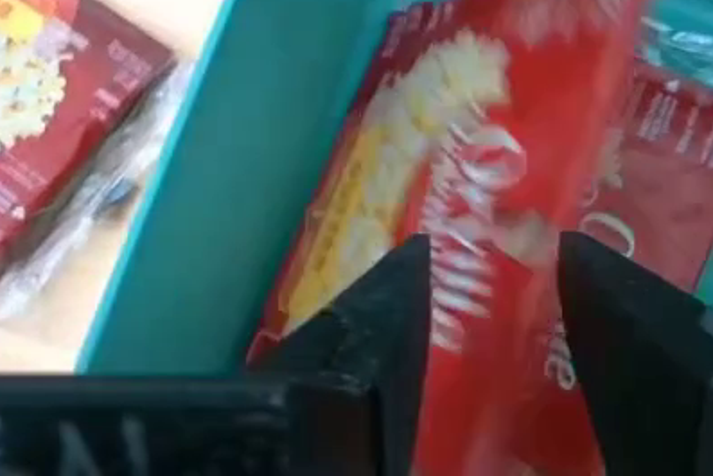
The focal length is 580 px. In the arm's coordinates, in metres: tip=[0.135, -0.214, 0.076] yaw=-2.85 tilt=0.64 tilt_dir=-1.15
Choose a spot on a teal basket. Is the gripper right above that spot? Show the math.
Teal basket: at (200, 189)
Where the gripper would land: (492, 280)
Gap right in the image ≈ -0.069 m
Gap up in the image ≈ 0.018 m
Image right, in the arm's axes = (cos(yaw), sin(yaw)) = (cos(-2.85), sin(-2.85)) = (-0.958, -0.287)
Image up, in the arm's axes = (-sin(yaw), cos(yaw)) = (0.287, -0.958)
Move = gap right × image right + gap up × image up = -0.069 × (-0.958, -0.287) + 0.018 × (0.287, -0.958) = (0.071, 0.003) m
Goal = tip + move = (0.135, -0.214) + (0.071, 0.003) = (0.206, -0.211) m
Distance to move = √(0.071² + 0.003²) = 0.071 m
Lined up (within 0.02 m)? 0.071 ≥ 0.02, so no
